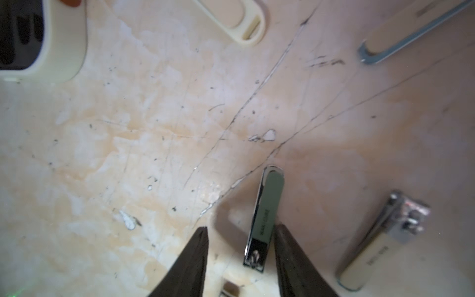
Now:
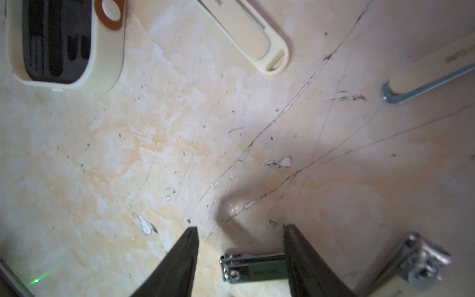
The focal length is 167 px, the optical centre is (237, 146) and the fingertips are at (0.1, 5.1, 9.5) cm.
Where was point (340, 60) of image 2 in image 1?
[316, 24]
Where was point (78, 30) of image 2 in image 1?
[29, 8]
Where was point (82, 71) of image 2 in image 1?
[37, 54]
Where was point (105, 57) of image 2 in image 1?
[63, 37]
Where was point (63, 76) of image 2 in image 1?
[16, 62]
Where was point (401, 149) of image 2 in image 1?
[380, 110]
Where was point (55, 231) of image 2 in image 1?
[26, 241]
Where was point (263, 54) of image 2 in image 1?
[238, 21]
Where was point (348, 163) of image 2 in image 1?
[330, 130]
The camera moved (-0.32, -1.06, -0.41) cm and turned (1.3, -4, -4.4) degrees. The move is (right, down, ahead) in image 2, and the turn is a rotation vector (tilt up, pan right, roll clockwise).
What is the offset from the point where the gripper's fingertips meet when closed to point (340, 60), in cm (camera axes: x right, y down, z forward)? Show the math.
In image 1: (316, 24)
Lens distortion: small, but non-square pixels can throw off triangulation
Depth by eye ≈ 8.7 cm
Right of the camera ≈ 5.4 cm
Down from the camera ≈ -4.2 cm
Offset = (right, down, depth) - fingertips = (5.4, -4.2, 8.7) - (0.1, 5.1, 9.5) = (5.3, -9.3, -0.8) cm
Between the fingers? no
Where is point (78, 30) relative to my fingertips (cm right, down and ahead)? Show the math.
In image 1: (29, 8)
Lens distortion: small
Corrected for the turn = (29, 8) rotated by (-1.3, 4, 4.4) degrees = (69, 11)
Disparity in y = 11 - 30 = -19 px
Pixels from centre = 11 - 146 = -135 px
Depth = (focal length × move down - pixels from centre × move ahead) / disparity = (167 × (-1.06) - (-135) × (-0.41)) / (-19) = (-177.02 - 55.35) / (-19) = -232.37 / (-19) = 12.2 cm
Right of the camera ≈ -11.7 cm
Down from the camera ≈ -7.9 cm
Offset = (right, down, depth) - fingertips = (-11.7, -7.9, 12.2) - (0.1, 5.1, 9.5) = (-11.8, -13.0, 2.7) cm
Between the fingers? no
